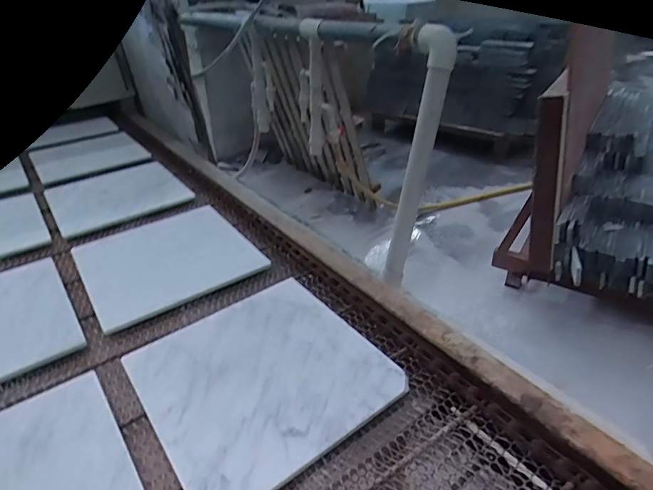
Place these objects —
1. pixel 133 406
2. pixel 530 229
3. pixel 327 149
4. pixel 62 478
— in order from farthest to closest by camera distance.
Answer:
1. pixel 327 149
2. pixel 530 229
3. pixel 133 406
4. pixel 62 478

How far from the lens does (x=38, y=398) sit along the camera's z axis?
0.582 metres

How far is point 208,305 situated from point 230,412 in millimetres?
234

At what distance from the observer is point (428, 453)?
516mm

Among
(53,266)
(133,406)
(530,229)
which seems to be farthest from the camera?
(530,229)

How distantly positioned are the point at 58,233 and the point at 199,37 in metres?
2.067

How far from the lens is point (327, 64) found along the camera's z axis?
6.421 ft

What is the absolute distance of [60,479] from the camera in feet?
1.572

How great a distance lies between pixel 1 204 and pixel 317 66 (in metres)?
1.320

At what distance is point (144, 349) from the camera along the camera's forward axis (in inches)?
25.53

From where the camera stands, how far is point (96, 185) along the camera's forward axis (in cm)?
113.9

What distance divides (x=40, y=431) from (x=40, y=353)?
151 mm

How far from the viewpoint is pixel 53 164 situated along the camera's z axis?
128.7 cm

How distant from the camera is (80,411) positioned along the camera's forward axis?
560 mm

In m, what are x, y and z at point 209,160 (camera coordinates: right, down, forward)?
(-0.348, -0.250, 1.290)

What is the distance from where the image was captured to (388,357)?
62.4 cm

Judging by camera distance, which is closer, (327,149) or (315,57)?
(315,57)

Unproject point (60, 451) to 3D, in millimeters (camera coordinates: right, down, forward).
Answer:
(-311, 241, 509)

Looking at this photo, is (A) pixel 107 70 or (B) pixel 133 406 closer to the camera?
(B) pixel 133 406

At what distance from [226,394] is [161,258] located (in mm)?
359

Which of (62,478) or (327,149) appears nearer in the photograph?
(62,478)

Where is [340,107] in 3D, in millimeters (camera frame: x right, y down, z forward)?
(66, -673, 2137)

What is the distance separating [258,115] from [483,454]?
8.033 feet
